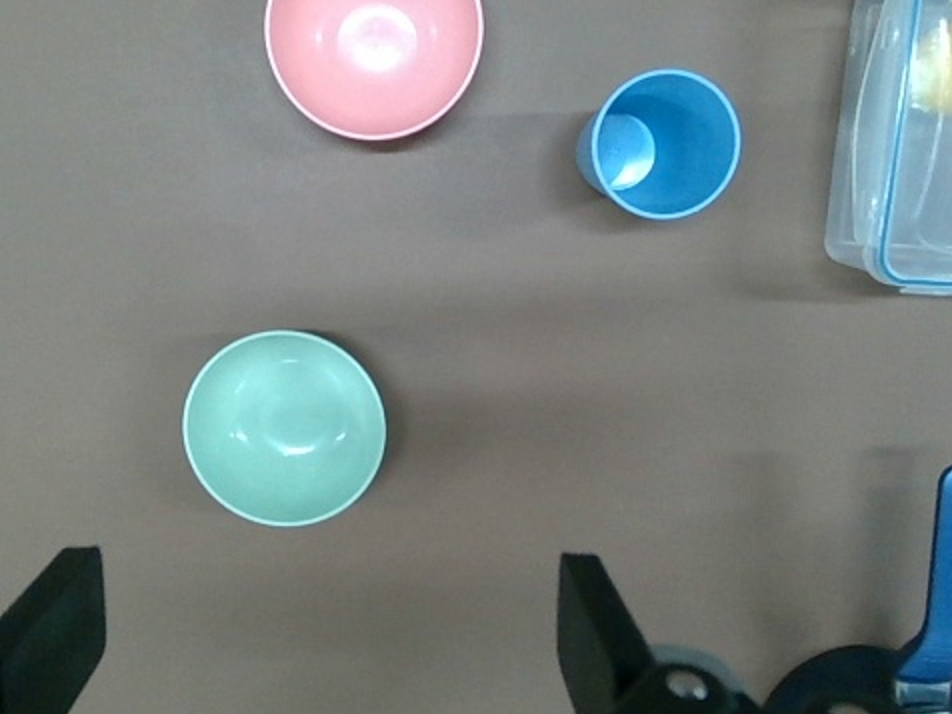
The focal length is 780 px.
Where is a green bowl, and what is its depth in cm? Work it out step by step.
Pixel: (285, 415)
Endpoints: (183, 428), (385, 428)
Span in pixels = 385 - 183 = 202 px
Real span ~ 13.7 cm
Depth = focal length * real span / span in pixels = 780 * 13.7 / 202 = 52.9 cm
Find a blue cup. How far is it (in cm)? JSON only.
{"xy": [657, 149], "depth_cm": 53.0}
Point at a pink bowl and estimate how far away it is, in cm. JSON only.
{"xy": [373, 19], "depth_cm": 51.9}
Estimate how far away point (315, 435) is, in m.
0.562
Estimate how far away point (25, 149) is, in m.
0.547
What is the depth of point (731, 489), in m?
0.569
